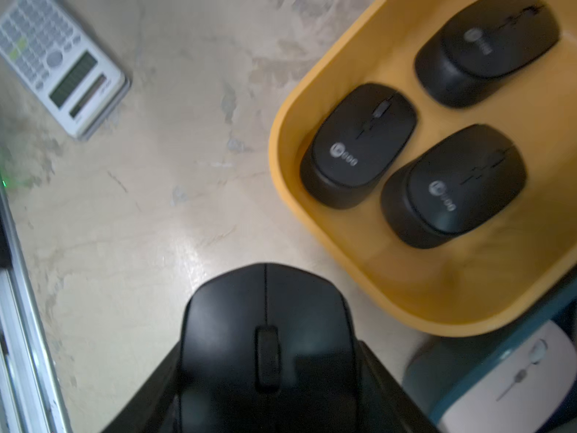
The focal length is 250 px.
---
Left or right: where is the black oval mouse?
right
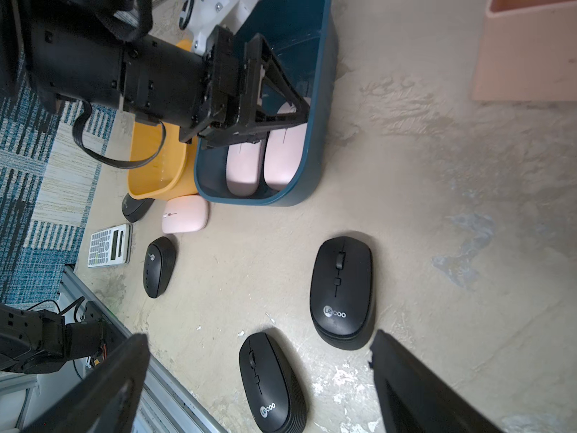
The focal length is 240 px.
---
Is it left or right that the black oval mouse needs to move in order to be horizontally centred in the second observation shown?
right
